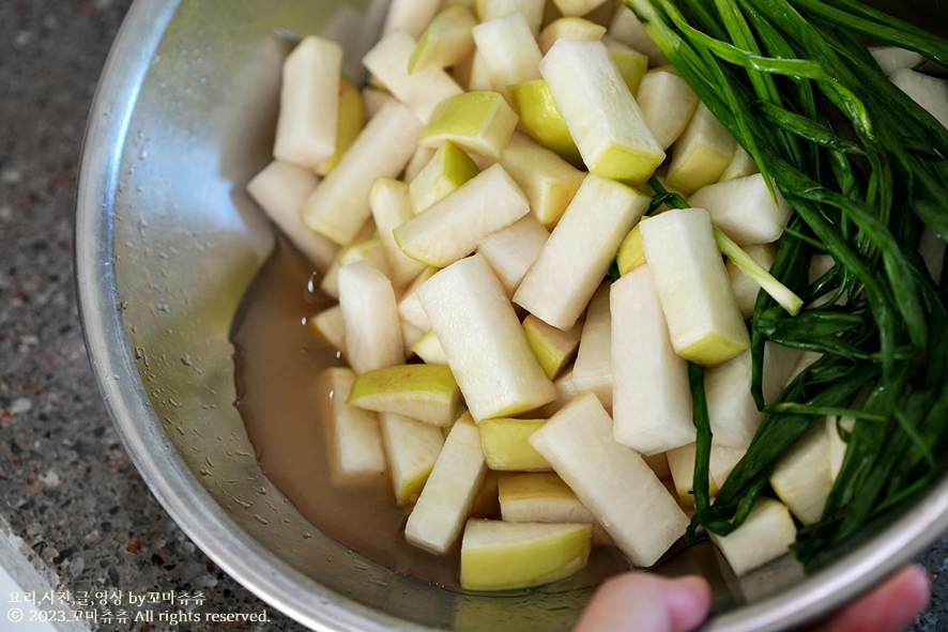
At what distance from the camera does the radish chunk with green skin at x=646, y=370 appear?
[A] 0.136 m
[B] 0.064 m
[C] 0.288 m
C
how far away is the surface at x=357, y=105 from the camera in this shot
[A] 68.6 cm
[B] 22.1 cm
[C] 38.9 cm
C
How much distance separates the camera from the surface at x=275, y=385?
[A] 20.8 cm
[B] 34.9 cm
B
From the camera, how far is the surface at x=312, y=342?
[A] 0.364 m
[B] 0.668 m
A
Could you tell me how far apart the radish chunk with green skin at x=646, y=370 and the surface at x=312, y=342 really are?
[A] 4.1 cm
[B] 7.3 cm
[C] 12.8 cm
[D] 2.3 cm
C
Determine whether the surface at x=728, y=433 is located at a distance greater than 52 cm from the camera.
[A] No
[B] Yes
A
